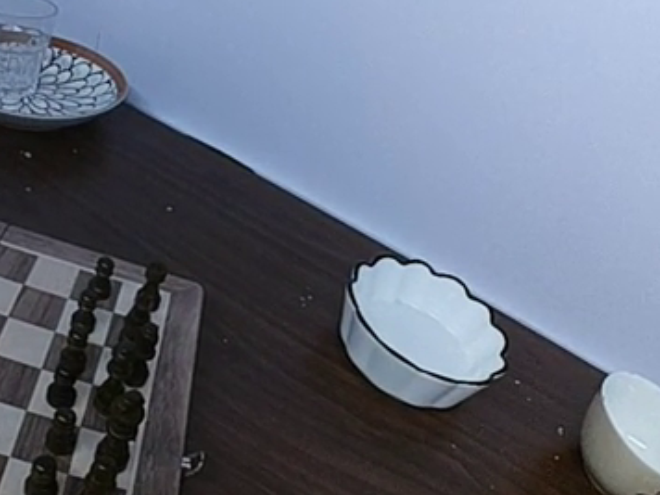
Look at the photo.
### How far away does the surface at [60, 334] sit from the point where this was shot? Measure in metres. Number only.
0.339

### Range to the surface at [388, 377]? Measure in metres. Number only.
0.438

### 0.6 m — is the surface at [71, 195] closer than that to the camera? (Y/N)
Y.

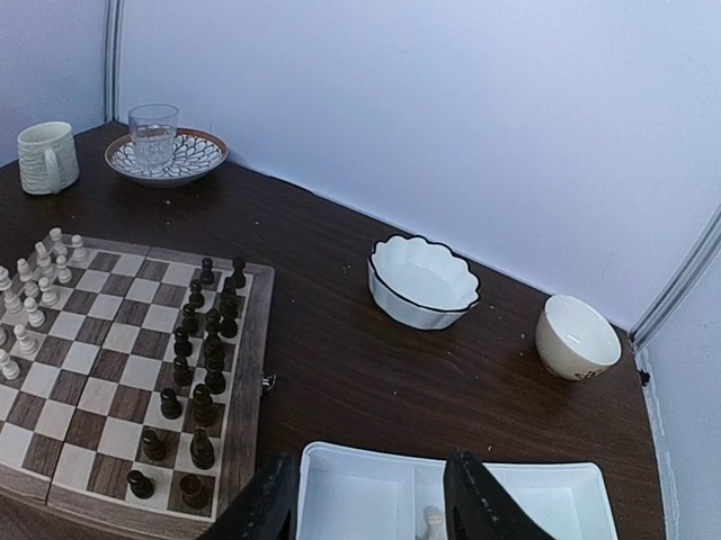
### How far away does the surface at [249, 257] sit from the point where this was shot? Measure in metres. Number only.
0.450

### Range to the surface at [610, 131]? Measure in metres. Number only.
0.447

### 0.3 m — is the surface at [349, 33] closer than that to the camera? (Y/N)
N.

